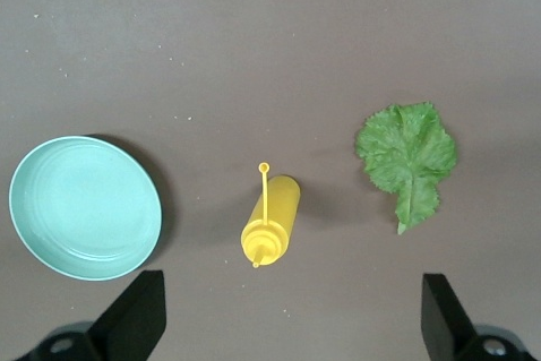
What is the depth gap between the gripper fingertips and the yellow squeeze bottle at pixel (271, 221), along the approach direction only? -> about 12.8 centimetres
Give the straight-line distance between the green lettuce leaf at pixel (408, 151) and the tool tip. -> about 39.8 centimetres
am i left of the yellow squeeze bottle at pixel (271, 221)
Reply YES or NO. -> NO
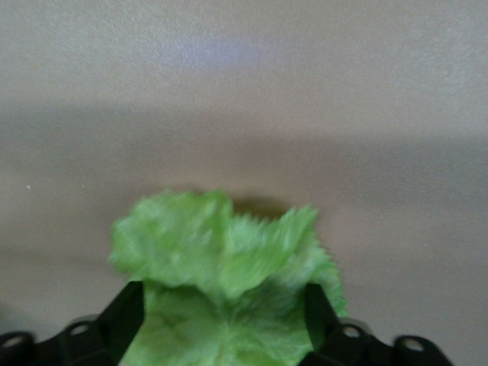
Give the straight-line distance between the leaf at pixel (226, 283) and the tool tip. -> about 4.5 centimetres
